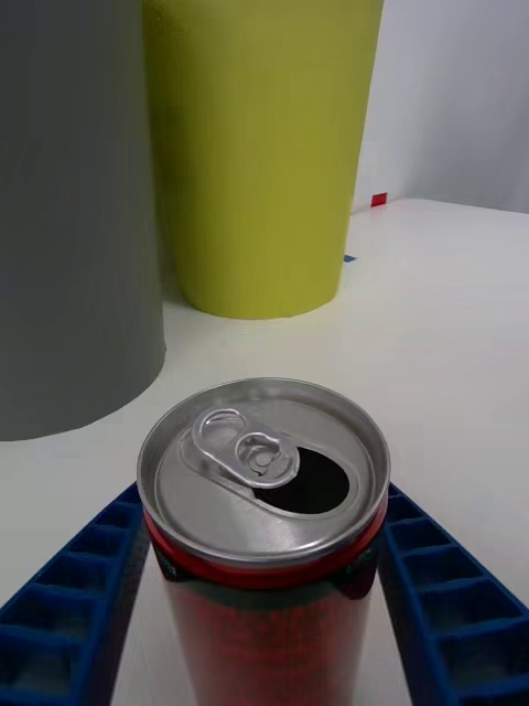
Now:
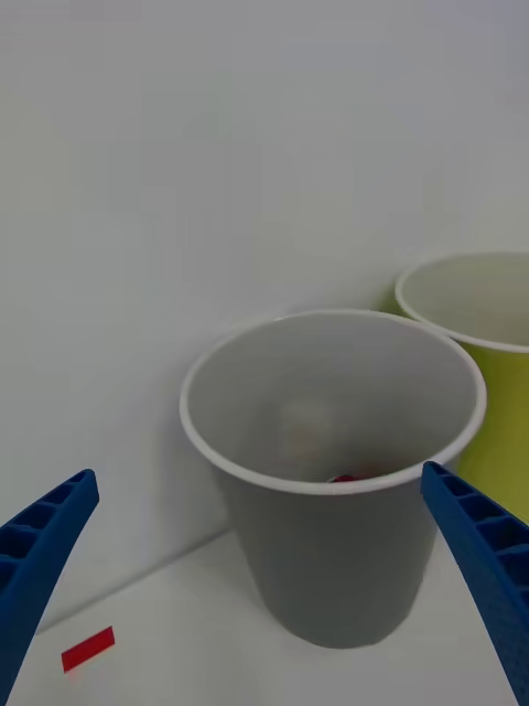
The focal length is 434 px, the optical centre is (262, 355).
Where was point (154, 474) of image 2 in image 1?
out of view
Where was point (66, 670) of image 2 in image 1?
out of view
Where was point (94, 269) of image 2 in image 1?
out of view
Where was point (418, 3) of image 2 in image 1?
out of view
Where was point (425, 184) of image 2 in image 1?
out of view
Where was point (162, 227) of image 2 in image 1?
out of view
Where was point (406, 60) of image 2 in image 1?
out of view
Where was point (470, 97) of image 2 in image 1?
out of view
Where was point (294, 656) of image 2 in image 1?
out of view
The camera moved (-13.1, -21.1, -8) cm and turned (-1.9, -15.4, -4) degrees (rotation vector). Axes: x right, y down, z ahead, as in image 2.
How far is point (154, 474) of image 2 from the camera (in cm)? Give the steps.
Match in image 1: out of view, so can't triangulate
Depth by eye ≈ 40.1 cm
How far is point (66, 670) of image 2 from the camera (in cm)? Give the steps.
Match in image 1: out of view, so can't triangulate
Depth by eye ≈ 37.0 cm
